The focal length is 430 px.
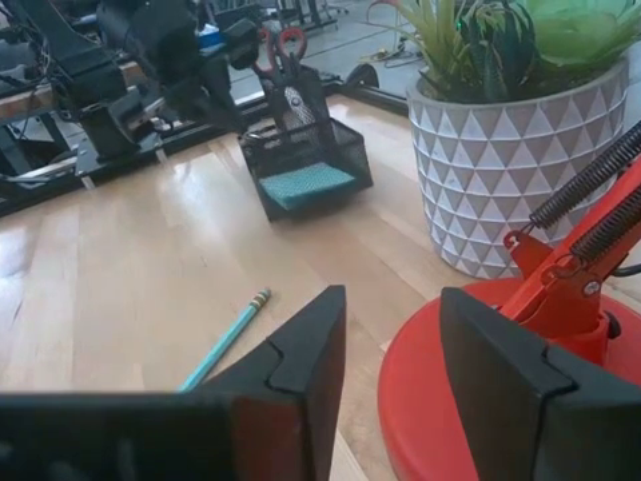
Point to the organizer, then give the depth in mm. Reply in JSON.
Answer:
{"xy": [307, 169], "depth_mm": 465}

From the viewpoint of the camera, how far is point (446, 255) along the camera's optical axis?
12.10 inches

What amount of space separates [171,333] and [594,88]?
0.313m

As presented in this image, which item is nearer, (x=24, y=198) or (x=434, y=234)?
(x=434, y=234)

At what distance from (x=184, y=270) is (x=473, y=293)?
0.850ft

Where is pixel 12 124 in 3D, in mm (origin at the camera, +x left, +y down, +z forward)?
(1117, -422, 1660)

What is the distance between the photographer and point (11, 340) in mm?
372

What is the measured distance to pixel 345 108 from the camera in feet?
2.139

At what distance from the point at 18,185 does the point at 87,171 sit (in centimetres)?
9.2

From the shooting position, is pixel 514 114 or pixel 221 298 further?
pixel 221 298

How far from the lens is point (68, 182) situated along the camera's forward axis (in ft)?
2.090

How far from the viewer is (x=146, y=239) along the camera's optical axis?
463mm

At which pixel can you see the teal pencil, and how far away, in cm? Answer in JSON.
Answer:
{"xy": [231, 333], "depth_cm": 30.3}

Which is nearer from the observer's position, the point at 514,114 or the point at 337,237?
the point at 514,114

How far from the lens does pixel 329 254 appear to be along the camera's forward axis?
0.361 m

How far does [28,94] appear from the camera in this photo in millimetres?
1604

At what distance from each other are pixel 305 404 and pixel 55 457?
3.0 cm

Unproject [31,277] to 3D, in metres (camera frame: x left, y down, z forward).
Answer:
(0.287, 0.037, 0.454)

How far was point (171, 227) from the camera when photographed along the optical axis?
1.549 feet
